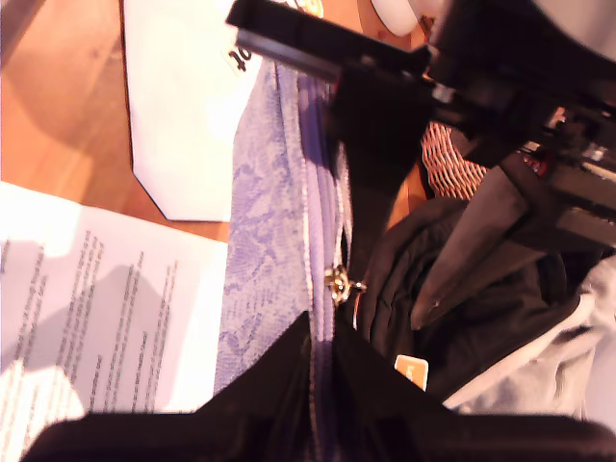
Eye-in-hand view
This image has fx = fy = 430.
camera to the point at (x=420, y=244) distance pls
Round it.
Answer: 50 centimetres.
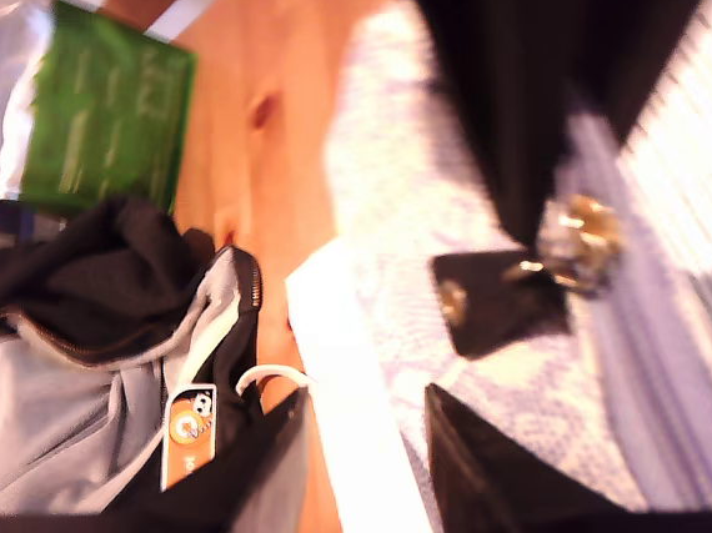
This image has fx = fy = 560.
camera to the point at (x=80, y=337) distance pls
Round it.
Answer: 43 centimetres.
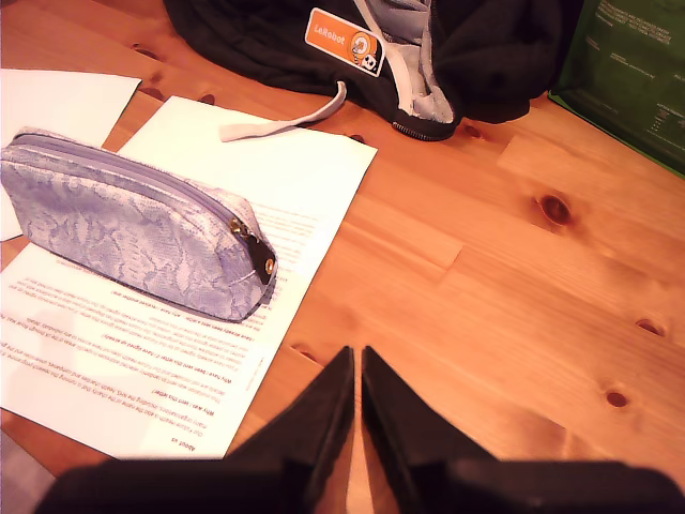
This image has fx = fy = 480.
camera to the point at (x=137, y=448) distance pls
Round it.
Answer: 27 centimetres.
